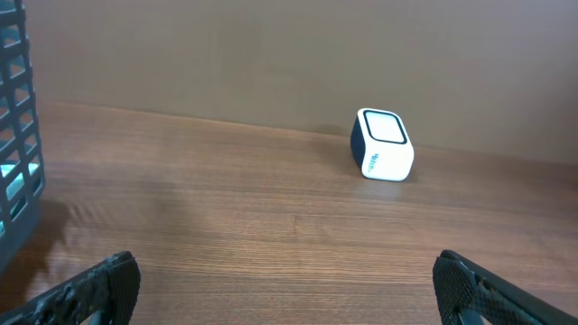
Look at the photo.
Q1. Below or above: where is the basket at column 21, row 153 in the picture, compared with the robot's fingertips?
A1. above

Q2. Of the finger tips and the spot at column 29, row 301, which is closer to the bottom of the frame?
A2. the spot at column 29, row 301

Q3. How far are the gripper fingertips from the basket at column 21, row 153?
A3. 11 inches

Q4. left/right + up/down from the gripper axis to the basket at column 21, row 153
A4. 9 inches to the left and 1 inch down

